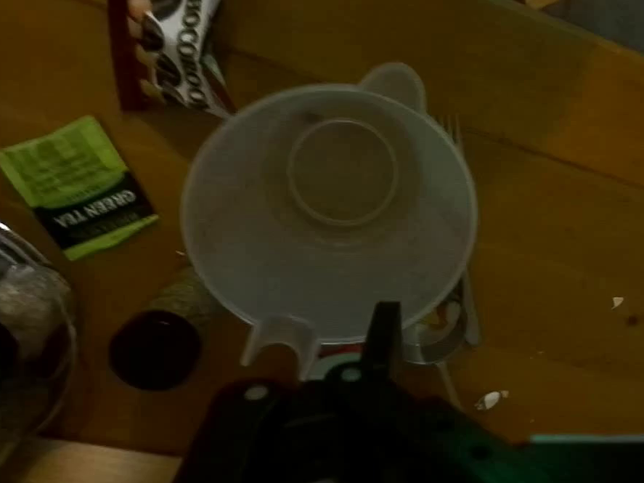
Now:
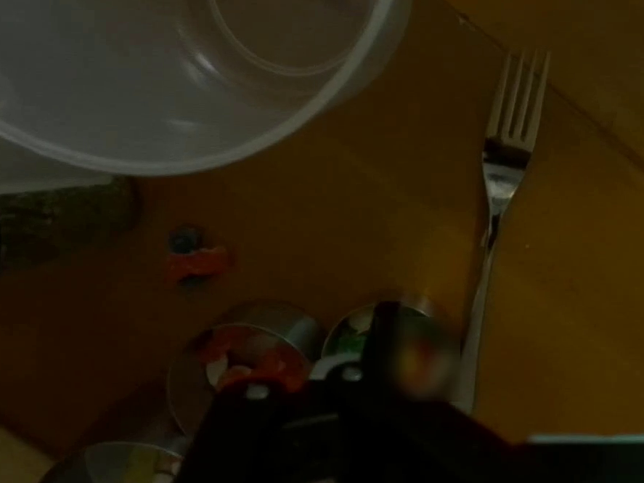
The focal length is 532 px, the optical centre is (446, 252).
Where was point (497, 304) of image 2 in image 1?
[477, 263]
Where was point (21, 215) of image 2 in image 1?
[194, 323]
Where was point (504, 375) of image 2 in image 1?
[496, 304]
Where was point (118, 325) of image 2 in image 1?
[242, 369]
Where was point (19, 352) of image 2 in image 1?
[180, 412]
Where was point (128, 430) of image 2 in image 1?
hidden
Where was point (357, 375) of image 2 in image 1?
on the gripper
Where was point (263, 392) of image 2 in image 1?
on the gripper
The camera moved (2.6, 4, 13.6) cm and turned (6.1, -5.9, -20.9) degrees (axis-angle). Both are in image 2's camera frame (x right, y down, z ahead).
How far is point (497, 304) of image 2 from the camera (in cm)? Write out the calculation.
In image 1: (477, 263)
Lens distortion: small
With the camera's turn undone = (477, 263) rotated by (-6.1, 5.9, 20.9) degrees = (515, 340)
Shift in y = 340 - 304 = 36 px
Pixels from centre = 340 - 252 = 88 px
Depth = (focal length × move down - pixels from centre × move ahead) / shift = (532 × 4 - 88 × 13.6) / 36 = (2128 - 1196.8) / 36 = 931.2 / 36 = 25.9 cm
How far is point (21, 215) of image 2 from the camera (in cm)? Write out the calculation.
In image 1: (194, 323)
Lens distortion: small
With the camera's turn undone = (194, 323) rotated by (-6.1, 5.9, 20.9) degrees = (237, 293)
Shift in x = 237 - 21 = 216 px
Pixels from centre = 237 - 446 = -209 px
Depth = (focal length × move right - pixels from centre × move ahead) / shift = (532 × 2.6 - (-209) × 13.6) / 216 = (1383.2 - (-2842.4)) / 216 = 4225.6 / 216 = 19.6 cm
